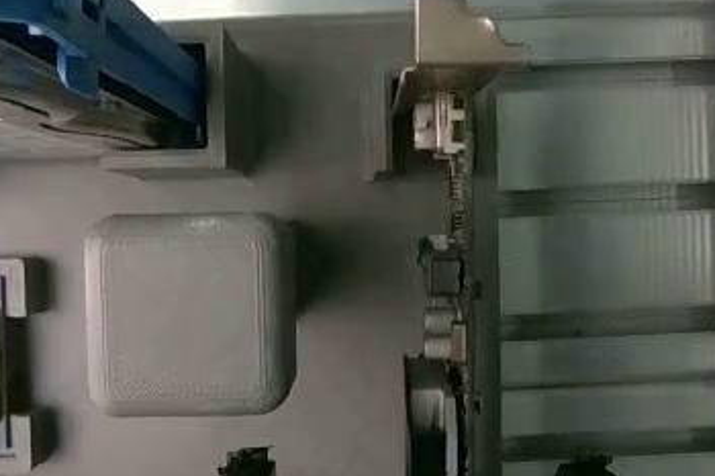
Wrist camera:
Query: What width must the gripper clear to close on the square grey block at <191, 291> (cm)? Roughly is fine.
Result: around 3cm
